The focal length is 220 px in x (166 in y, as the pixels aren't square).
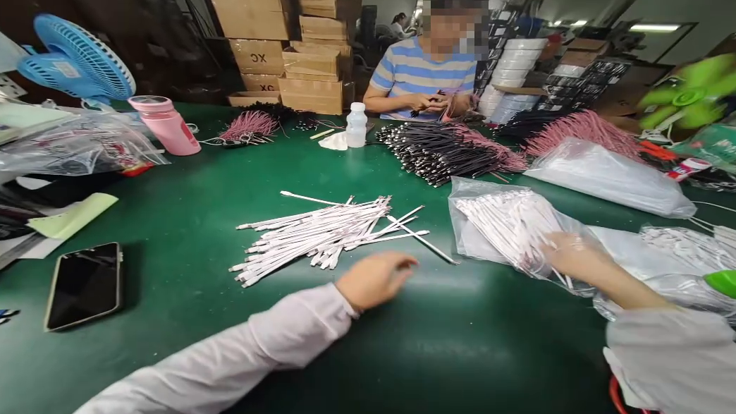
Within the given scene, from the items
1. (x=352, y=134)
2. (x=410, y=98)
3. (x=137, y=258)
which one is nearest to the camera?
(x=137, y=258)

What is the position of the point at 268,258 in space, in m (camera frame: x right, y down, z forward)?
(-0.185, 0.128, 0.396)

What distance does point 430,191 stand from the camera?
65.6cm

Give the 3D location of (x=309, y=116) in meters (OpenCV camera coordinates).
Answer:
(-0.274, -0.551, 1.090)

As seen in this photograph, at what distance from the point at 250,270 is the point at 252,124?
78.3cm

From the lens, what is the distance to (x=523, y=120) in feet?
3.64

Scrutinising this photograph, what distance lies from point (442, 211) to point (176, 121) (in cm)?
80.6

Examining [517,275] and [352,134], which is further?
[352,134]

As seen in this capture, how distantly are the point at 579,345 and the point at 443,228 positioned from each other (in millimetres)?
323

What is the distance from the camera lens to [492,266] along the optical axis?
43.7 centimetres

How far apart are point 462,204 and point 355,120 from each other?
0.50 metres

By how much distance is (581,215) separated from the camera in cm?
68.6

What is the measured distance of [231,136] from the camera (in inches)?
31.96

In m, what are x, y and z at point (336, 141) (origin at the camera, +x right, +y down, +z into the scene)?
(-0.121, -0.321, 0.875)

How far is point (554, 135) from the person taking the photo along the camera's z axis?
105.6cm

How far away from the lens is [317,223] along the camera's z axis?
476 mm

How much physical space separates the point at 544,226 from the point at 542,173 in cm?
41.1

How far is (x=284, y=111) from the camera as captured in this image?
1.03 meters

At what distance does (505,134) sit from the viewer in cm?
108.0

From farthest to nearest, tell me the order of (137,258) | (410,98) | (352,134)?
(410,98), (352,134), (137,258)

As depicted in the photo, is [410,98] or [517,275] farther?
[410,98]

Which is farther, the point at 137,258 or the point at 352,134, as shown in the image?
the point at 352,134

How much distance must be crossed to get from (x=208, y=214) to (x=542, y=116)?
1.44 meters
